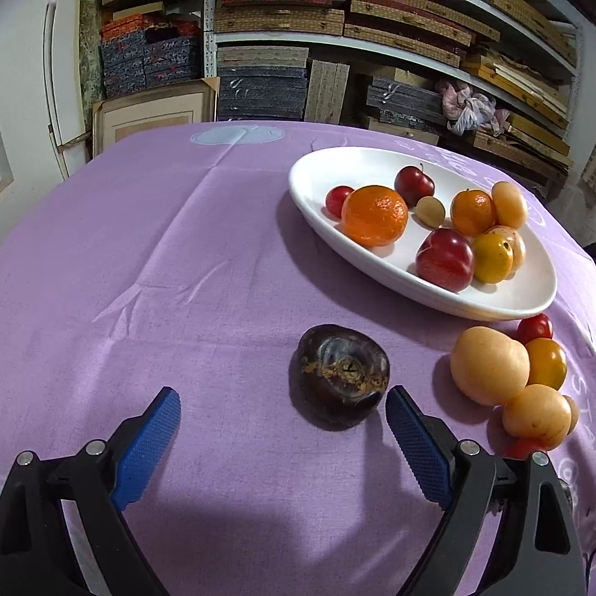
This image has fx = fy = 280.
Q: If the arm must stay on the far side of the dark purple-brown fruit at pixel column 340, row 374 from the tan fruit at pixel column 489, row 365, which side of the dark purple-brown fruit at pixel column 340, row 374 should it be on, left or right?
A: left
Q: If this picture were rotated 180 degrees, would the tan fruit at pixel column 489, row 365 end up to the left or right of the dark purple-brown fruit at pixel column 340, row 374?
A: left
